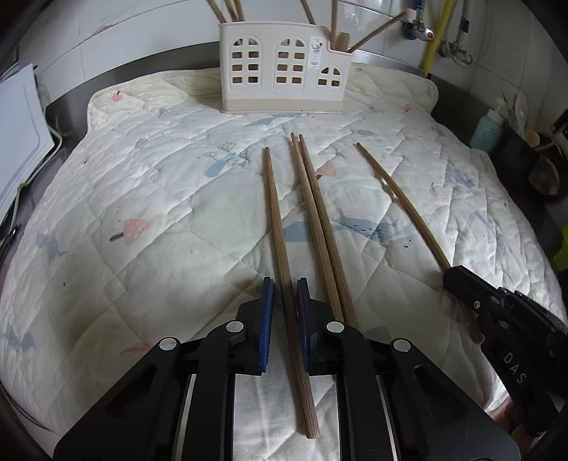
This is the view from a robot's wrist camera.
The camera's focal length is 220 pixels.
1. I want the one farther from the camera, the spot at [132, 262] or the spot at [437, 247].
The spot at [437, 247]
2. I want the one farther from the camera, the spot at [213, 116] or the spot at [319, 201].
The spot at [213, 116]
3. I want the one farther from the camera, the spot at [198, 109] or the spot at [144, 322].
The spot at [198, 109]
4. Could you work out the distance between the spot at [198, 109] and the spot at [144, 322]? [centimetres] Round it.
~32 cm
